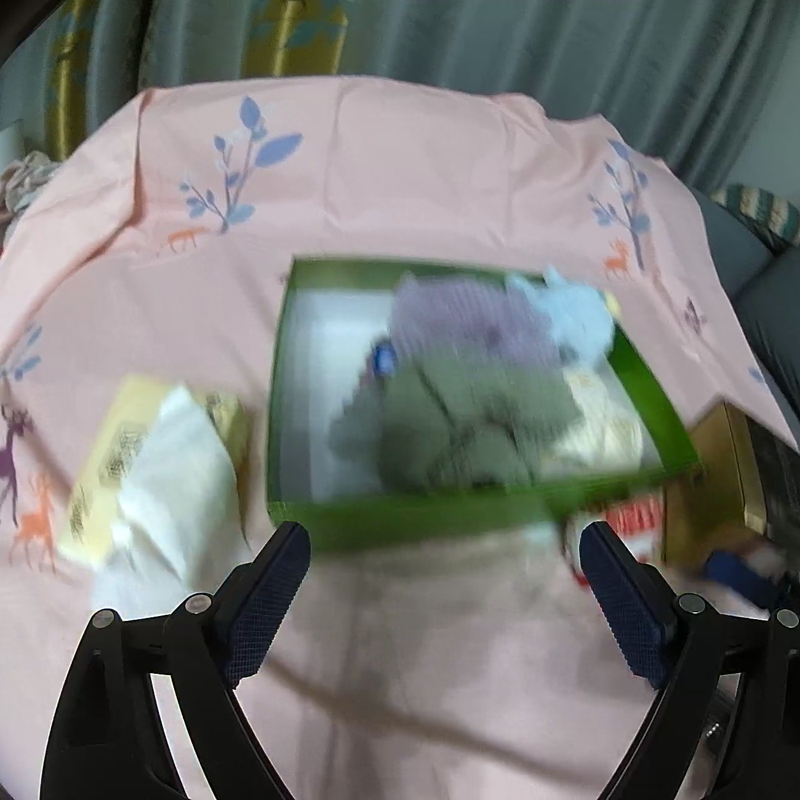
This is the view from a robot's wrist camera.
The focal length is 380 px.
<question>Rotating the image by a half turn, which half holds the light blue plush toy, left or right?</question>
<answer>Left</answer>
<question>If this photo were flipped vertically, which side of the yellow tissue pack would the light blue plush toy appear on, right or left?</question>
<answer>Right</answer>
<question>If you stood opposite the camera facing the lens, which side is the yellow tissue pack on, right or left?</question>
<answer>Right</answer>
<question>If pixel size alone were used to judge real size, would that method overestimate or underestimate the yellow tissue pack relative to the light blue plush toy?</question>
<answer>Overestimate</answer>
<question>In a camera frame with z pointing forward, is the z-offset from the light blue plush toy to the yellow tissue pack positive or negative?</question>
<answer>Negative</answer>
